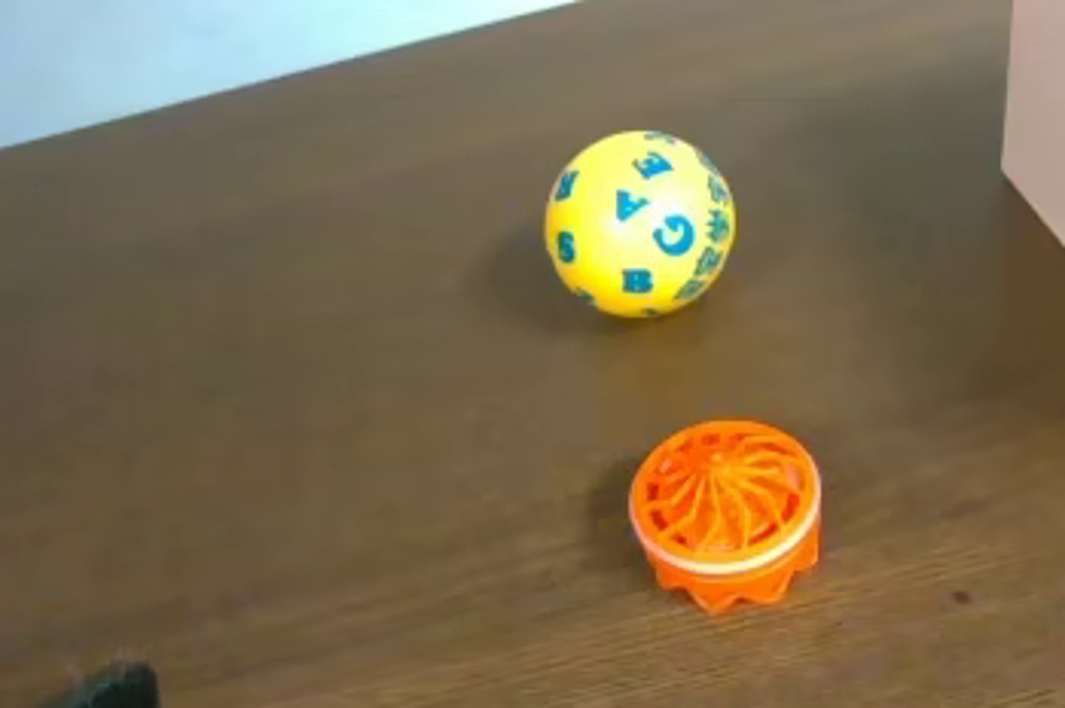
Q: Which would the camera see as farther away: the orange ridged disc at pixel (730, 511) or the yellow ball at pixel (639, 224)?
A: yellow ball
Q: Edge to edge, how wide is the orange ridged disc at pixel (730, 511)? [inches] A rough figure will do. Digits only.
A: 2
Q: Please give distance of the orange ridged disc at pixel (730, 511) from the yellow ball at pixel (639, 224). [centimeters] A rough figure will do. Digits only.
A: 10
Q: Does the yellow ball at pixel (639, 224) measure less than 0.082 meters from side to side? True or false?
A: True.
